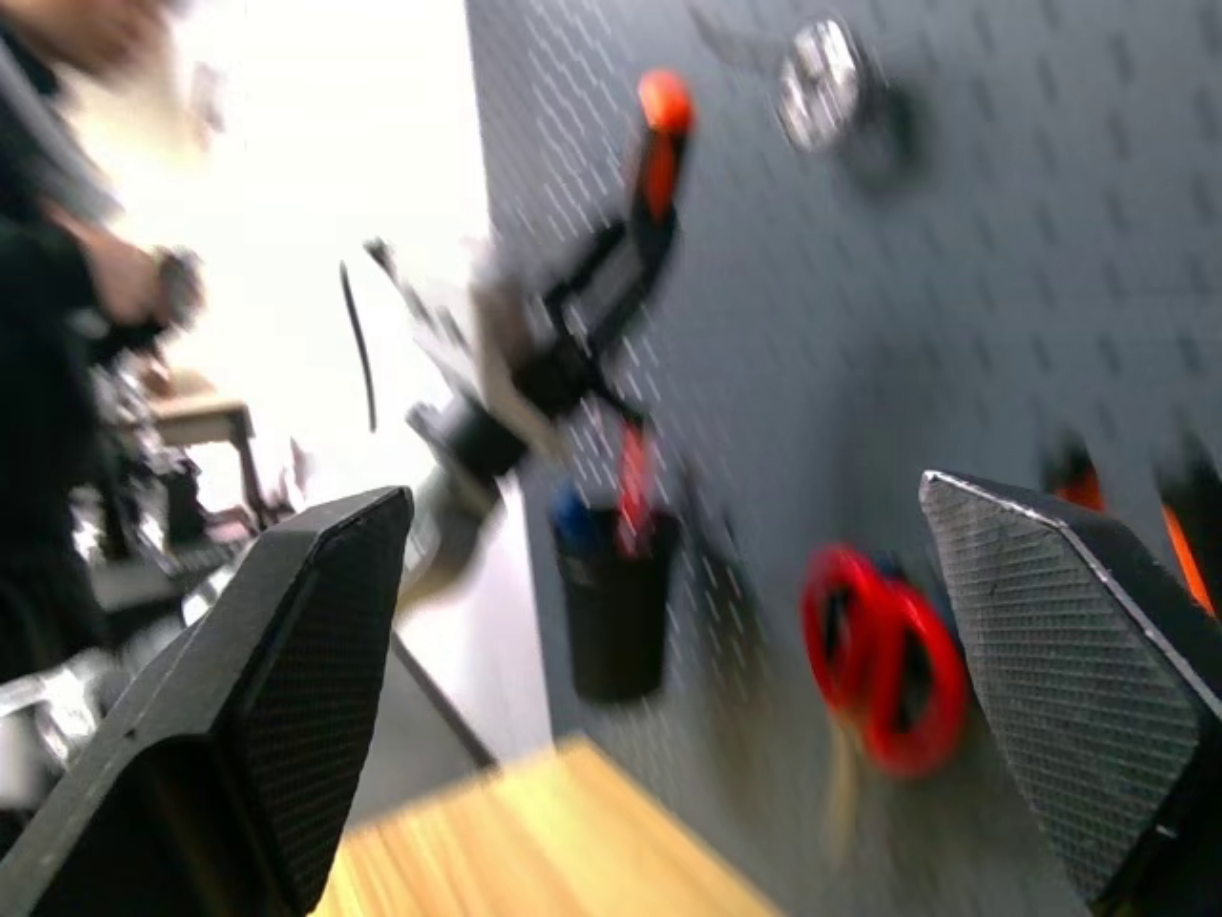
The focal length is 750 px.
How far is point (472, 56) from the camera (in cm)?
66.4
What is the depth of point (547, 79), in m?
0.557
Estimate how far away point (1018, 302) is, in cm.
28.0
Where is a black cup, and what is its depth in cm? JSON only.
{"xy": [600, 654], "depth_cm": 46.9}
